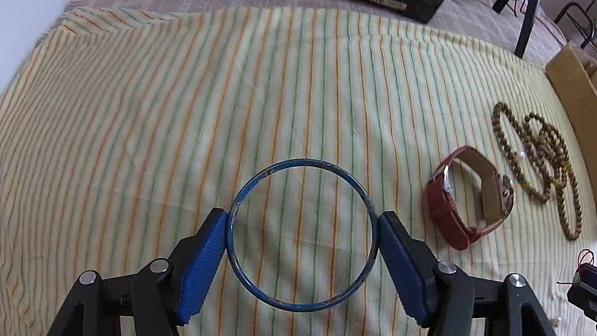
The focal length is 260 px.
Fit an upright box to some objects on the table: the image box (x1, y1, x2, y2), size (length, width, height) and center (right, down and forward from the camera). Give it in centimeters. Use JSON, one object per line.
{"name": "brown leather watch", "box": [426, 145, 514, 251], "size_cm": [6.0, 5.8, 2.2], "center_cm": [10.5, 1.9, 13.7]}

